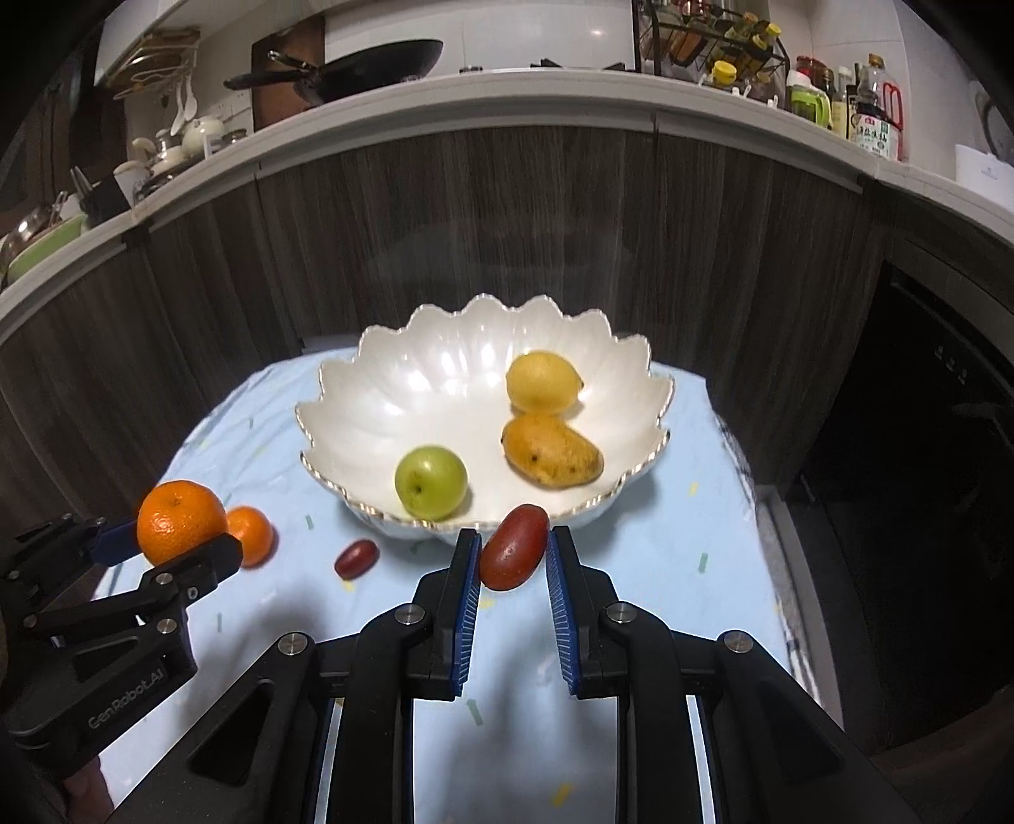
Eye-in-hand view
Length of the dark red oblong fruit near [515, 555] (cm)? 3.0 cm
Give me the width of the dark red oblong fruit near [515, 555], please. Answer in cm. 1.7 cm
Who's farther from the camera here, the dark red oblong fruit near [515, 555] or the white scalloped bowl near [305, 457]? the white scalloped bowl
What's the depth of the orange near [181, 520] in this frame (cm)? 11.4 cm
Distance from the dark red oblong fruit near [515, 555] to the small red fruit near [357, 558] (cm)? 16.5 cm
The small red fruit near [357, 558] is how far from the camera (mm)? 233 mm
